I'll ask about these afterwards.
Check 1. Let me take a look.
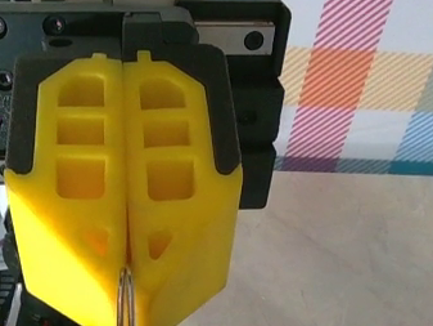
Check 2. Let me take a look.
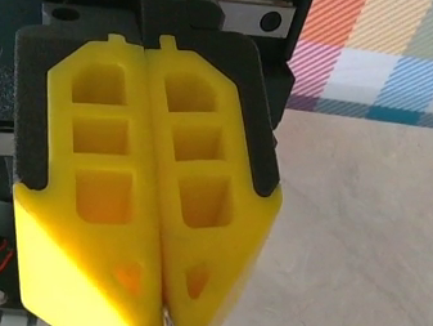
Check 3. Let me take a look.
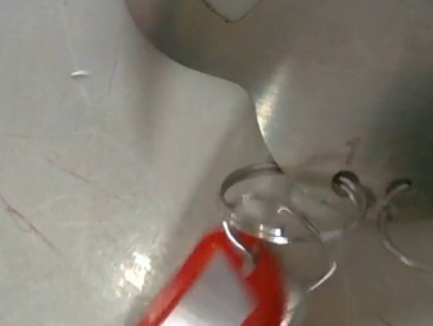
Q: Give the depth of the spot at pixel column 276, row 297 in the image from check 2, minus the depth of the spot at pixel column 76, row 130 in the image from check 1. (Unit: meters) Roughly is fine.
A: 0.39 m.
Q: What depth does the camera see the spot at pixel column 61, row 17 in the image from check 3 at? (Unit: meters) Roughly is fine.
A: 0.10 m.
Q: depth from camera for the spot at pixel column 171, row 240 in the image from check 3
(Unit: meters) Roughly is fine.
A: 0.10 m.
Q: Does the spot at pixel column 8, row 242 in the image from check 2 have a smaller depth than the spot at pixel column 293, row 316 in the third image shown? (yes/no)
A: No.
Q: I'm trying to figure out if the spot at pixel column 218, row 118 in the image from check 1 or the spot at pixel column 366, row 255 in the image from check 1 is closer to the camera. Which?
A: The spot at pixel column 218, row 118 in the image from check 1.
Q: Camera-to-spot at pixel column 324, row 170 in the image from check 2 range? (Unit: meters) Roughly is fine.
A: 0.66 m.
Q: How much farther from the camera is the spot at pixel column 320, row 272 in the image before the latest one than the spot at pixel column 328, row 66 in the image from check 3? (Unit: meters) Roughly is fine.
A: 0.44 m.
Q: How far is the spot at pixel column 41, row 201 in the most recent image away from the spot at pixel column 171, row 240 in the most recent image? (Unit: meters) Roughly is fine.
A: 0.03 m.
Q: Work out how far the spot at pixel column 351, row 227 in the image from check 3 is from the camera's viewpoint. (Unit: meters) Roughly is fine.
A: 0.09 m.
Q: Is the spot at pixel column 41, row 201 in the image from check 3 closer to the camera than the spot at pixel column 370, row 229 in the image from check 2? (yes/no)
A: Yes.
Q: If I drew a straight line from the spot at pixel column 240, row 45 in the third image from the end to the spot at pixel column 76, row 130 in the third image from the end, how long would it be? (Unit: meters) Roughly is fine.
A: 0.07 m.
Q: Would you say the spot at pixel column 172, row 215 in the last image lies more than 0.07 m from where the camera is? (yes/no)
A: Yes.
